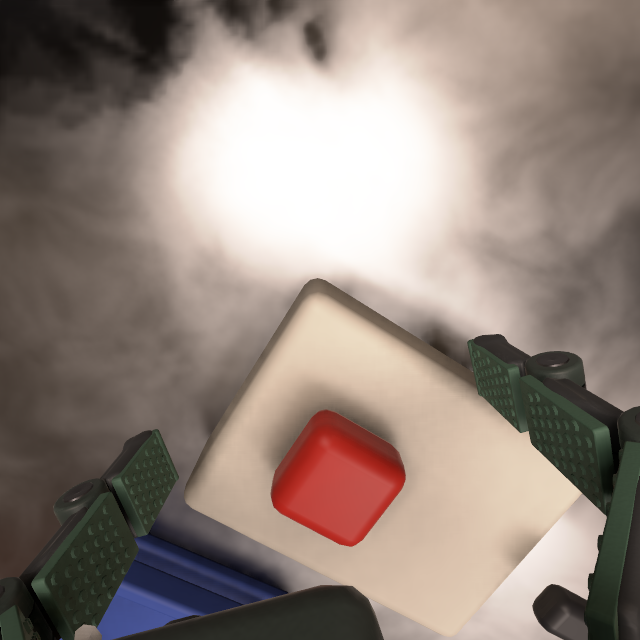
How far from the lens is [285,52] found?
0.636 feet

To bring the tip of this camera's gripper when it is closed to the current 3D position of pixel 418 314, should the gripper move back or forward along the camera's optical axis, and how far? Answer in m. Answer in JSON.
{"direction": "forward", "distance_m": 0.057}

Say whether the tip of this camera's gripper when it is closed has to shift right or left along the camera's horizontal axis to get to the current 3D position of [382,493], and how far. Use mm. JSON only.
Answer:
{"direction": "right", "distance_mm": 25}

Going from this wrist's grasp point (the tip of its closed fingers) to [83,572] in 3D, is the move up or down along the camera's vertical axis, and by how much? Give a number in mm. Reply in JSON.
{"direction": "down", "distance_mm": 30}

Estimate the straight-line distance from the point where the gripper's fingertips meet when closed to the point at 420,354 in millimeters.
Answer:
51

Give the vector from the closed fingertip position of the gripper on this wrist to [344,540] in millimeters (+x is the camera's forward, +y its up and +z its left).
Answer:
(-3, -49, -10)

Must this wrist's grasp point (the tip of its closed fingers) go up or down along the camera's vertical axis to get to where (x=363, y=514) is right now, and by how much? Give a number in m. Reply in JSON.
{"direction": "down", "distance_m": 0.037}

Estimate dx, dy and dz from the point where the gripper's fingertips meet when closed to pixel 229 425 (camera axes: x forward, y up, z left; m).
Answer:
(0.015, -0.008, 0.039)

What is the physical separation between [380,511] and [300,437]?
0.042m

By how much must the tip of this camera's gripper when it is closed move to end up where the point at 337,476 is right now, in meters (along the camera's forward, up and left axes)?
(-0.011, -0.021, -0.007)

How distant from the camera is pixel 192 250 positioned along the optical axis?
21.5 cm

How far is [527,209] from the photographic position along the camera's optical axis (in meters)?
0.212

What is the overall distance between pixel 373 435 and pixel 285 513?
46 mm

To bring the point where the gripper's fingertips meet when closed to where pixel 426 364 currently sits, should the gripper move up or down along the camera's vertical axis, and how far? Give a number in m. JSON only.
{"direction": "up", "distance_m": 0.020}

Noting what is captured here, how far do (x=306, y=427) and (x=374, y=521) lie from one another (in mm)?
45

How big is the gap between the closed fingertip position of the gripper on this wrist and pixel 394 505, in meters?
0.062

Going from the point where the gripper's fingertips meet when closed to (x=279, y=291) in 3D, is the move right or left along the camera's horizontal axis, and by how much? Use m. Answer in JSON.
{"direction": "left", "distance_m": 0.021}

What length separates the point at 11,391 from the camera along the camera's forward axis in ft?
0.766

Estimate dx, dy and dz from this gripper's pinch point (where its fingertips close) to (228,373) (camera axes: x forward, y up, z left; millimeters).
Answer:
(64, 9, 51)

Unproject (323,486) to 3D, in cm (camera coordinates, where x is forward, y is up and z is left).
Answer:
(15.8, -6.4, -0.1)
